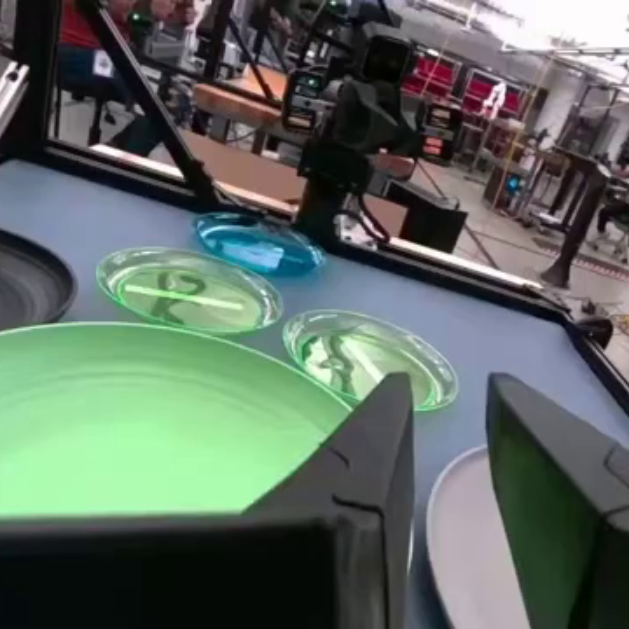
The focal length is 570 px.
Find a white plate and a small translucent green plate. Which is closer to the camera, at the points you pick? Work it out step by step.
White plate: pixel (469, 549), depth ~ 31.8 cm
Small translucent green plate: pixel (189, 290), depth ~ 51.2 cm
Depths: 31.8 < 51.2
Answer: white plate
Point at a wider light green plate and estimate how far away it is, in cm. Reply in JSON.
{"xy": [69, 418], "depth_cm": 32.2}
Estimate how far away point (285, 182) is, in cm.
177.2
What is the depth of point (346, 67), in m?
0.596
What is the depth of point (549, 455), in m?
0.073
